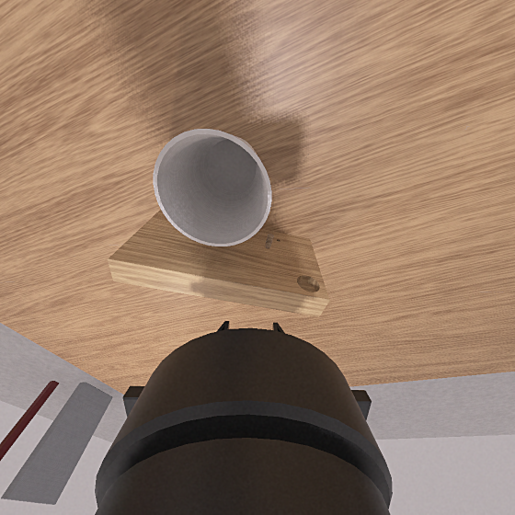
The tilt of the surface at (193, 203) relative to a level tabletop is 82 degrees.
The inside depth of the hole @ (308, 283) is 0.4 inches.
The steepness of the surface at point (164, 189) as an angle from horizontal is 82 degrees.
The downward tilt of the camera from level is 54 degrees.
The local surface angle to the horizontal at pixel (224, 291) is 0 degrees.
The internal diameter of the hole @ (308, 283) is 1.0 inches.
